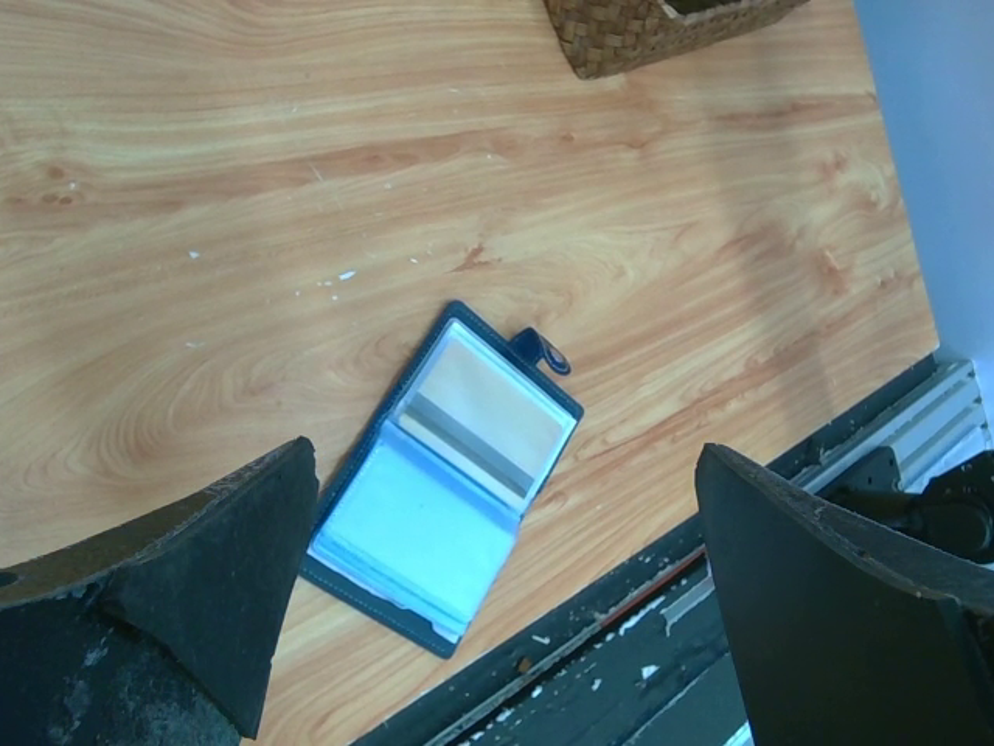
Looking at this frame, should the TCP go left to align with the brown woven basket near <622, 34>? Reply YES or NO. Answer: NO
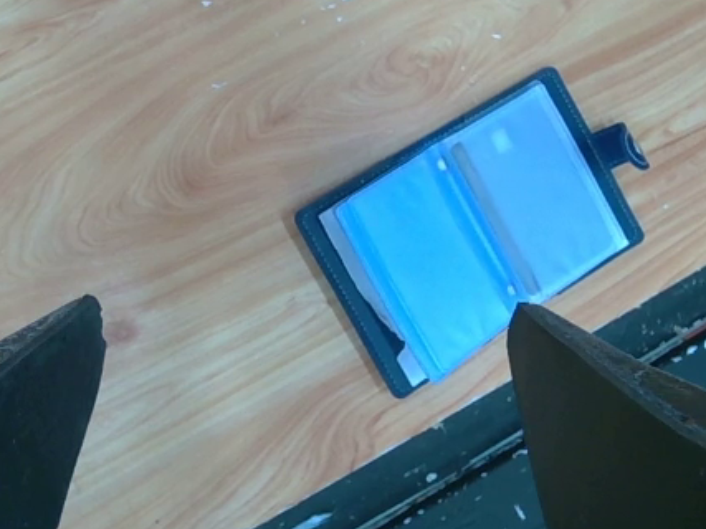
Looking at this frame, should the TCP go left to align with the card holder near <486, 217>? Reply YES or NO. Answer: NO
